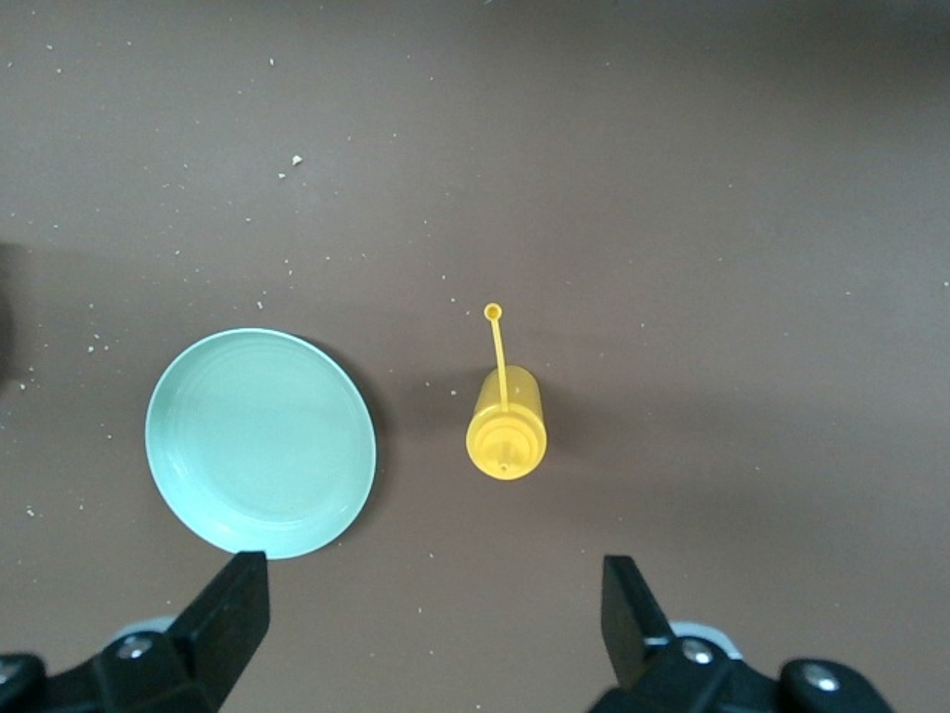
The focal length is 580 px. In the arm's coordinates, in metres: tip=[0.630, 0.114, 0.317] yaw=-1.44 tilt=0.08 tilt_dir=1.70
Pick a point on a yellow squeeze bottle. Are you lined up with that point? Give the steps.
Yellow squeeze bottle: pixel (506, 438)
Going straight down, the gripper lands at: (482, 426)
Error right in the picture ≈ 0.014 m
Error up in the picture ≈ -0.006 m
Picture right, in the arm's axes = (cos(yaw), sin(yaw)) = (cos(-1.44), sin(-1.44)) = (0.130, -0.991)
Picture up, in the arm's axes = (-sin(yaw), cos(yaw)) = (0.991, 0.130)
Move = error right · picture right + error up · picture up = 0.014 · (0.130, -0.991) + (-0.006) · (0.991, 0.130) = (-0.004, -0.015) m
Target = tip + move = (0.630, 0.114) + (-0.004, -0.015) = (0.626, 0.099) m
Length of the move = √((-0.004)² + (-0.015)²) = 0.016 m
Lined up (within 0.02 m)? 0.016 < 0.02, so yes
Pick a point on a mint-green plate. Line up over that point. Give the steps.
Mint-green plate: pixel (261, 441)
Going straight down, the gripper lands at: (482, 426)
Error right in the picture ≈ -0.202 m
Error up in the picture ≈ -0.048 m
Picture right, in the arm's axes = (cos(yaw), sin(yaw)) = (cos(-1.44), sin(-1.44)) = (0.130, -0.991)
Picture up, in the arm's axes = (-sin(yaw), cos(yaw)) = (0.991, 0.130)
Move = error right · picture right + error up · picture up = -0.202 · (0.130, -0.991) + (-0.048) · (0.991, 0.130) = (-0.074, 0.194) m
Target = tip + move = (0.630, 0.114) + (-0.074, 0.194) = (0.556, 0.308) m
Length of the move = √((-0.074)² + 0.194²) = 0.208 m
Already lined up (within 0.02 m)? 0.208 ≥ 0.02, so no
